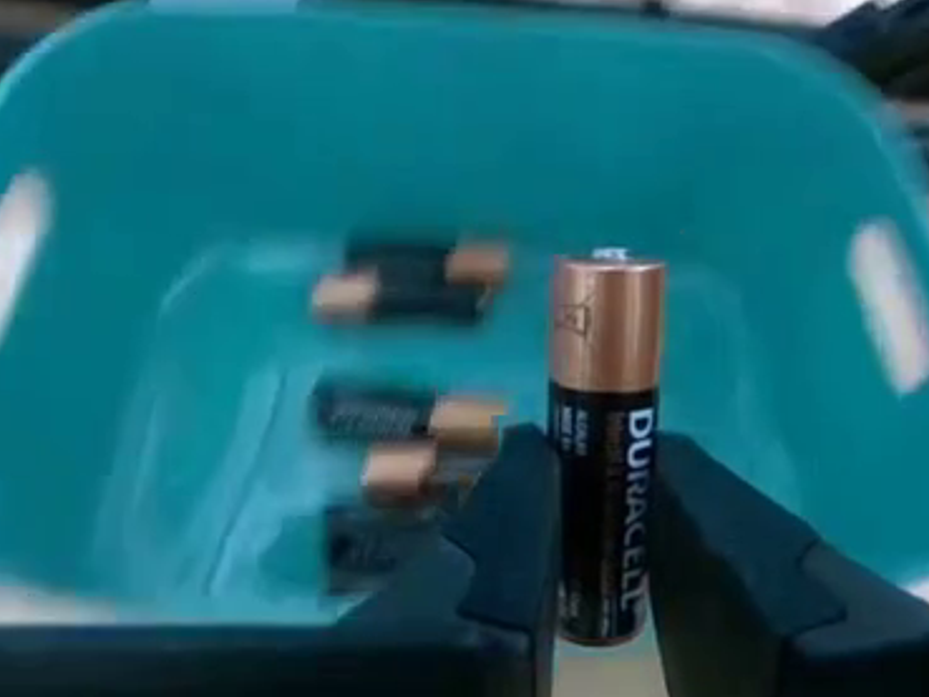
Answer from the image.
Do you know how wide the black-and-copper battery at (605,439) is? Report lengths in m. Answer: 0.01 metres
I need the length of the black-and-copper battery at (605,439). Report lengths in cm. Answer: 5 centimetres
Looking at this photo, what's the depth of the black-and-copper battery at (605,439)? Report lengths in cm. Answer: 9 centimetres
